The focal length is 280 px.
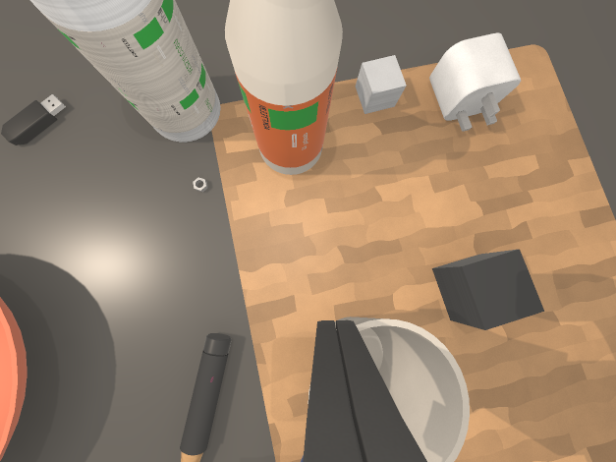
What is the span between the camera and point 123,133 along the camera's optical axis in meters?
0.232

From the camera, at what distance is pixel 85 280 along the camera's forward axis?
21.2 cm

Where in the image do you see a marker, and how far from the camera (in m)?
(204,399), 0.185 m

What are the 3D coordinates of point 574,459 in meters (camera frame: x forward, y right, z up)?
(0.201, 0.191, -0.164)

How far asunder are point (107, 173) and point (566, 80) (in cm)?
40.4

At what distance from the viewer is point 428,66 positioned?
25.0cm

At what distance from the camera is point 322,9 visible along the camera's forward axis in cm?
10.6

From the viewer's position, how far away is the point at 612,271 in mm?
225

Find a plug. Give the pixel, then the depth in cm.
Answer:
(474,79), 20.1 cm

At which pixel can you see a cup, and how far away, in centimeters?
(420,384), 15.5 centimeters

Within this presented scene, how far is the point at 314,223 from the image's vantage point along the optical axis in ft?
0.733

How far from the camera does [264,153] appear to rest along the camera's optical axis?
208 mm

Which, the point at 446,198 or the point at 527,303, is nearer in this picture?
the point at 527,303

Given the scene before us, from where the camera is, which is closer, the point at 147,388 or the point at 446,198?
the point at 147,388

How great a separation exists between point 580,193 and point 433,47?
176 millimetres

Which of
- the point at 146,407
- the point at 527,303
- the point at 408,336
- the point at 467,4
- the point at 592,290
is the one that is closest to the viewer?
the point at 408,336

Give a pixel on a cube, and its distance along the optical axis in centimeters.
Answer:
[488, 289], 17.8 centimeters

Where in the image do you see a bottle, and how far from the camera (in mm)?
[286, 73], 118 mm

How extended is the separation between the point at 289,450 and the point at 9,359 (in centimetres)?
20.7

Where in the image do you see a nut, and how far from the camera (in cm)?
(198, 181), 22.5 cm

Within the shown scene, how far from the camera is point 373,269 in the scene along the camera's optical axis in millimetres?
219

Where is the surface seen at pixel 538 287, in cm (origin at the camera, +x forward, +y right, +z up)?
(22.1, 18.1, -4.4)

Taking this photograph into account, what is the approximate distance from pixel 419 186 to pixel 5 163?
1.095 feet
